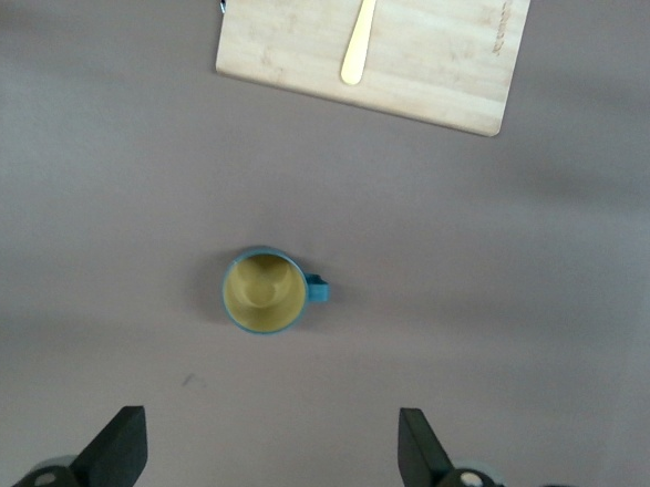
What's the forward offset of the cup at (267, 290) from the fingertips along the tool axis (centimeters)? 33.7
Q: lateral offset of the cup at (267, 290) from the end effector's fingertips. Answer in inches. 1.1 to the left
